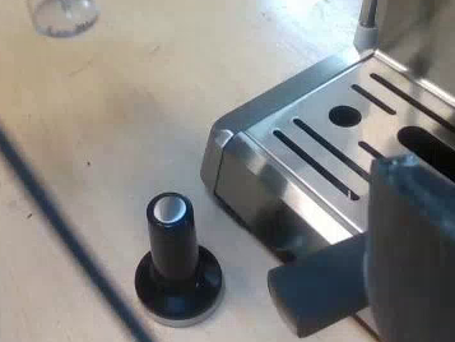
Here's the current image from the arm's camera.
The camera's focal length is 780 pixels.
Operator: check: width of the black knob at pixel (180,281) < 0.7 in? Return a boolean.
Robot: false
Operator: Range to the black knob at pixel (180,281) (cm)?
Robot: approximately 42 cm
